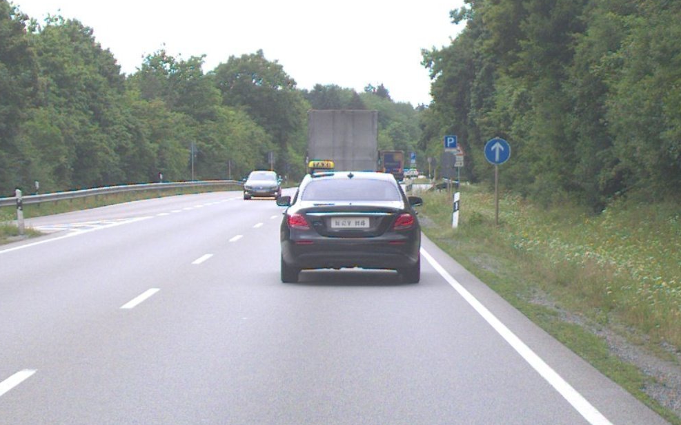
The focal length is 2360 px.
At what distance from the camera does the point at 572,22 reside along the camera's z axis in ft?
198

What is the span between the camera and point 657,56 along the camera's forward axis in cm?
4594

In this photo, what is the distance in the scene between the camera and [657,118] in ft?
151

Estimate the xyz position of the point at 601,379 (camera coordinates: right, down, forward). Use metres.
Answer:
(1.91, 1.21, 17.20)

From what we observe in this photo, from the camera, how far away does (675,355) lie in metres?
20.1

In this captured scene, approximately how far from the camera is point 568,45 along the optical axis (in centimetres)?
6063

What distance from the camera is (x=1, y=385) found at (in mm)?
16657

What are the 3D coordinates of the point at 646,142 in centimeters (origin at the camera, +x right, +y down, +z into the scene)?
(657, -151, 5069)

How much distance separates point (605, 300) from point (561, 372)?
10122 mm

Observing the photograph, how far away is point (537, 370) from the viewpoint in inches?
708

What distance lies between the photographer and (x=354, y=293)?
2875 centimetres

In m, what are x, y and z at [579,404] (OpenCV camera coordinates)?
(1.56, 1.24, 15.36)

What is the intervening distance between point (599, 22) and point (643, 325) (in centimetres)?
3647

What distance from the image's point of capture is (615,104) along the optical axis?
57143 mm
